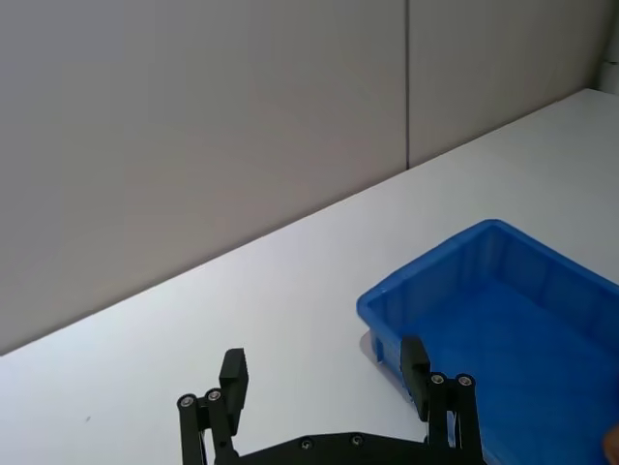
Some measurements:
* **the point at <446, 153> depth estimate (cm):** 61.9
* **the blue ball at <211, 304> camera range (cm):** Not in the image.
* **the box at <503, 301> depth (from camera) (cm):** 37.9
